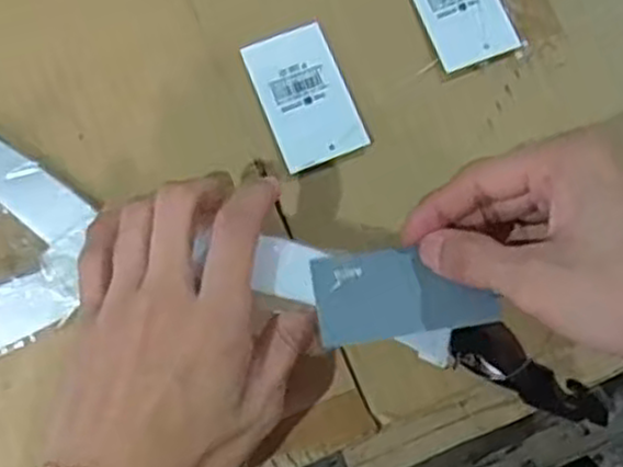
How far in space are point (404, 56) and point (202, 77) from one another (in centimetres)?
9.8

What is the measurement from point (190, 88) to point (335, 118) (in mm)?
73

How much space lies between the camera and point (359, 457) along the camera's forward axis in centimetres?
35.9

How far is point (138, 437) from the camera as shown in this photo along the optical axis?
30.1 centimetres

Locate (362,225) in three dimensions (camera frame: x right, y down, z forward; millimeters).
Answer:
(24, -4, 392)

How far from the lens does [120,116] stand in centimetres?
41.7

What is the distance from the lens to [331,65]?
41.0 cm

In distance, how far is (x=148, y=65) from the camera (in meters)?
0.42

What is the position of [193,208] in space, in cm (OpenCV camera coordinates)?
(-4.6, -0.9, 33.3)

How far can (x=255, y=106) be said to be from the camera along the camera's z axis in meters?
0.41

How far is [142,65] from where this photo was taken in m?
0.42

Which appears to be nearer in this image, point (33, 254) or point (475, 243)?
point (475, 243)

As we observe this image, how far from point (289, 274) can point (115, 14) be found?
0.589 feet

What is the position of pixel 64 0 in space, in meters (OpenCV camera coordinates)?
(-0.122, -0.115, 0.439)

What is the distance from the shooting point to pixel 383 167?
39.7 centimetres

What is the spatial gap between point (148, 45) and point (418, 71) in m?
0.13

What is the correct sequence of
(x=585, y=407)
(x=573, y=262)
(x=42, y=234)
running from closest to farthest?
(x=573, y=262) → (x=585, y=407) → (x=42, y=234)

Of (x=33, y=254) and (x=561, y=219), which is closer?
(x=561, y=219)

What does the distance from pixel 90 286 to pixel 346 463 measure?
13.2 cm

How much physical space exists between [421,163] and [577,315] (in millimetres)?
134

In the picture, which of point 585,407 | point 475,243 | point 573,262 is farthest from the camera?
point 585,407

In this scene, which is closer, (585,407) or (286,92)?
(585,407)

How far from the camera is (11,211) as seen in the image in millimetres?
395
